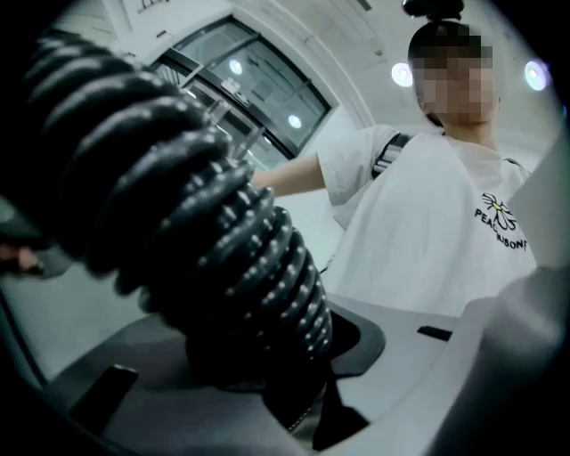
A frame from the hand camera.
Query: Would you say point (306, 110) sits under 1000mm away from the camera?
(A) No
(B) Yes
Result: (A) No
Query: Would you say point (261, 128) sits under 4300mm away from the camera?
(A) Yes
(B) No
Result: (A) Yes
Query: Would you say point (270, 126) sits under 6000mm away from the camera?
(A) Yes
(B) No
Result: (A) Yes
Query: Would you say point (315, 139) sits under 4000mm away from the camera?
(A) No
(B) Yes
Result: (B) Yes
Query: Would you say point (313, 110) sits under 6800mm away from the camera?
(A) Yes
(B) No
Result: (A) Yes
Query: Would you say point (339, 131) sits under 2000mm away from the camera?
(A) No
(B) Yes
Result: (A) No
